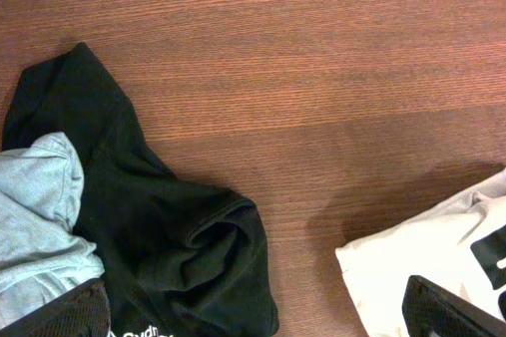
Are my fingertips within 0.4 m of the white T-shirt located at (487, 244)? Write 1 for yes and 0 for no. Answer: 1
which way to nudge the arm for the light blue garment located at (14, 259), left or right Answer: left
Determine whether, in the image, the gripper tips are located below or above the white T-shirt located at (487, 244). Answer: below
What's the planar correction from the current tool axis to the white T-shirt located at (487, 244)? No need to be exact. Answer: 0.19 m to the right / 0.09 m down
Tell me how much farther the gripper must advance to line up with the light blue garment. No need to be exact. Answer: approximately 0.11 m
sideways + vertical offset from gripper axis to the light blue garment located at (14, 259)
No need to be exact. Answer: 0.18 m to the left / 0.08 m down
